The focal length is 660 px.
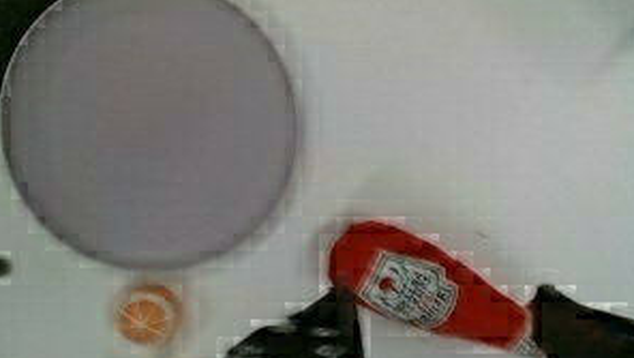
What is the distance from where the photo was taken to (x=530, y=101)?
1.884ft

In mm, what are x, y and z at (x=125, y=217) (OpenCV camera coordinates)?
(-156, 32, 537)

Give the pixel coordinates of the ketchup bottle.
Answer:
[425,290]

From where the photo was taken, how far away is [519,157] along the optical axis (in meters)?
0.57

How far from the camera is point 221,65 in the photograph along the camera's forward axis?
0.54 m

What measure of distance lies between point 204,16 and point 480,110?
24.6 cm

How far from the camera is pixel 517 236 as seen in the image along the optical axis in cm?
56.9

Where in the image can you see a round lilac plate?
[148, 118]

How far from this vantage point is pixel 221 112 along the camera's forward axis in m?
0.54

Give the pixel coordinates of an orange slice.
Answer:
(146, 314)

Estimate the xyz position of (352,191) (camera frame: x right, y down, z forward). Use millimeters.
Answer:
(30, 11, 563)

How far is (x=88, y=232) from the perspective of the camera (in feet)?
1.76

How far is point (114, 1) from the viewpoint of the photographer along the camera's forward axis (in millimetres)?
518

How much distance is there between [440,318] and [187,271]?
21.7 centimetres

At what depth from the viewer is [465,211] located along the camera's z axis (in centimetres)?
56.8

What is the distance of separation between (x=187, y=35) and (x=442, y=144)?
0.23 meters

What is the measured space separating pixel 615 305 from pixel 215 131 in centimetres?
37.6
